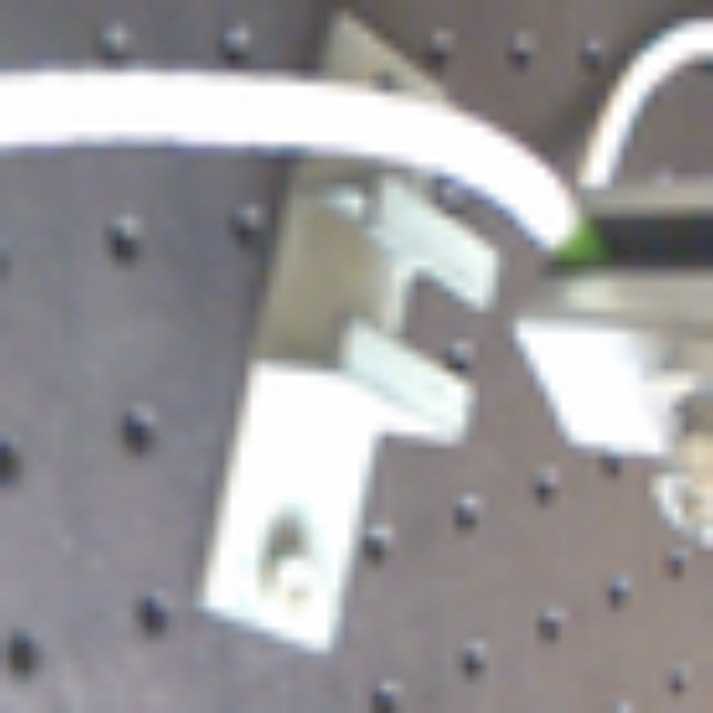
Question: How far is the point at (325, 5) from me, looking through this camera (mm)? No need to be exact. Answer in a sentence.
Answer: The point at (325, 5) has a depth from the camera of 207 millimeters.

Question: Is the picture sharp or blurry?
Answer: Blurry and low-resolution.

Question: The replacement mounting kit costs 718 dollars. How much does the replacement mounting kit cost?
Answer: The replacement mounting kit costs 718 dollars.

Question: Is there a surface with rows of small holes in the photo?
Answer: Yes, there is.

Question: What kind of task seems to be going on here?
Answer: Possibly cable handling or routing.

